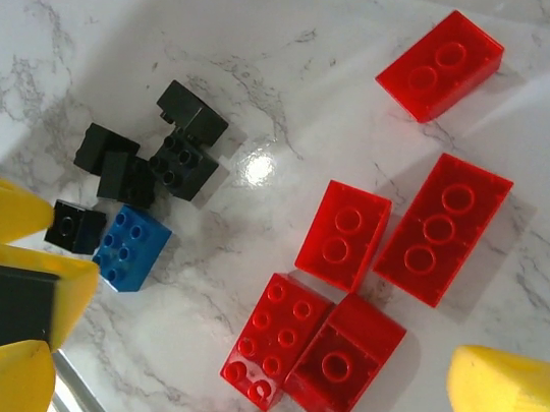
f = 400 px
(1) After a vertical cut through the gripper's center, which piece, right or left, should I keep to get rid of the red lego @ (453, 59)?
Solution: left
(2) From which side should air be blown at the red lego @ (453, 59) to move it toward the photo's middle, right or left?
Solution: right
